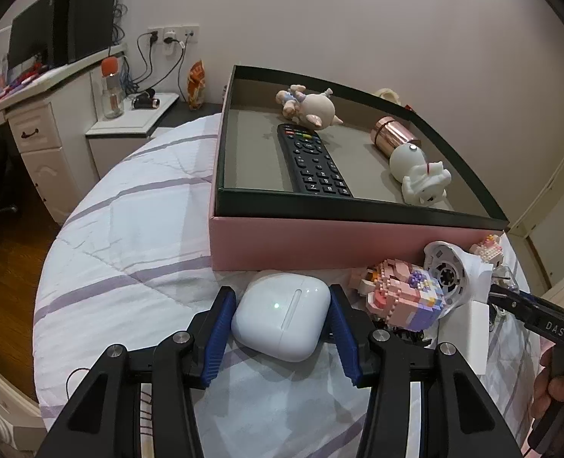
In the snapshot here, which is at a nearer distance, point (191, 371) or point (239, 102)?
point (191, 371)

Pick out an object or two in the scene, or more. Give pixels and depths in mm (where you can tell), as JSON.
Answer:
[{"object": "remote", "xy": [312, 159], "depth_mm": 188}, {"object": "striped bed quilt", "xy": [131, 247], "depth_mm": 120}, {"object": "pink box", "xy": [314, 243], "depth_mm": 120}, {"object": "desk", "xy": [36, 107]}]

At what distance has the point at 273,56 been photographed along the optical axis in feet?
2.701

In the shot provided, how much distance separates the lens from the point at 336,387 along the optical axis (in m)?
0.099

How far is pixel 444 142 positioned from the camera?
247 mm

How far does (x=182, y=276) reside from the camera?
4.70 inches

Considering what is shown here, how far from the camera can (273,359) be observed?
10.3 cm

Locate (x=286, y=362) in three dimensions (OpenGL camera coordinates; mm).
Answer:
(2, -67, -104)

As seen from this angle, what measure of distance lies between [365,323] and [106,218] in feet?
0.537

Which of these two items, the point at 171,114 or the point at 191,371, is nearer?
the point at 191,371

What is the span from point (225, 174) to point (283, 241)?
8.8 cm

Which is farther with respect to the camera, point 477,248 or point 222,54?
point 222,54

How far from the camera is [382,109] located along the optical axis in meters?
0.293

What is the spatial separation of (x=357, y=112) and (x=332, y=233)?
0.841 ft

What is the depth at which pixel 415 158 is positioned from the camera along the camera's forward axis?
198 millimetres

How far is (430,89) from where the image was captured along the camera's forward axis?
2.931ft

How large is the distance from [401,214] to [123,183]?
7.60 inches

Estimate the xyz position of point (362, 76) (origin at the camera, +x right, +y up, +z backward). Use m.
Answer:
(0.384, 0.721, -0.890)
